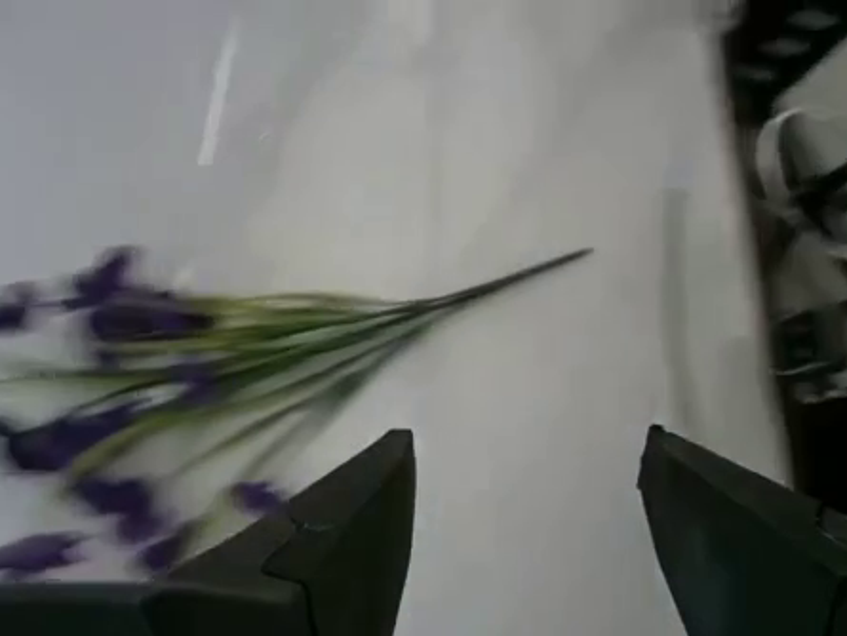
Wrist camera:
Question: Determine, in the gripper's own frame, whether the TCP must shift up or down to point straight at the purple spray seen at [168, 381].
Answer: Down.

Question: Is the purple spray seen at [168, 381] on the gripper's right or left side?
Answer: Left.

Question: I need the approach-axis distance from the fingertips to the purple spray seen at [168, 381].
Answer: Around 0.185 metres.

